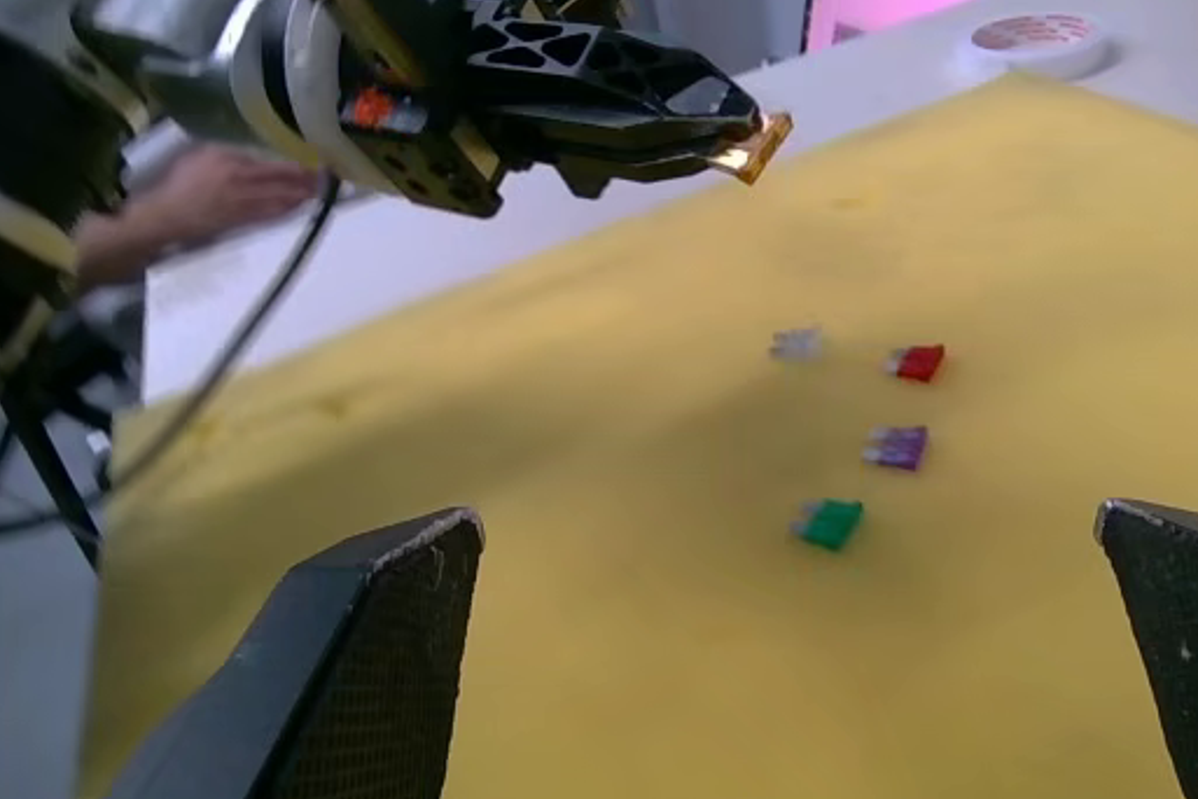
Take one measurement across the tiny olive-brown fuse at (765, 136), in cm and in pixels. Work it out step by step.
Actual size ≈ 2.0 cm
Edges: (728, 174), (788, 115)
Apparent size = sqrt((788 - 728)^2 + (174 - 115)^2) = 84 px
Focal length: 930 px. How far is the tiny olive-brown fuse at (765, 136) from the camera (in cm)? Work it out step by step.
Distance from the camera = focal length * actual size / apparent size = 930 * 2.0 / 84 = 22.1 cm
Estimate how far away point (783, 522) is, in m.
0.28
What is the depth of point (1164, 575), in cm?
9.1
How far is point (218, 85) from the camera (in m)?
0.25
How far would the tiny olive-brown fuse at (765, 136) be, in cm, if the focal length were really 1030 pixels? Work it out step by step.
Distance from the camera = focal length * actual size / apparent size = 1030 * 2.0 / 84 = 24.5 cm
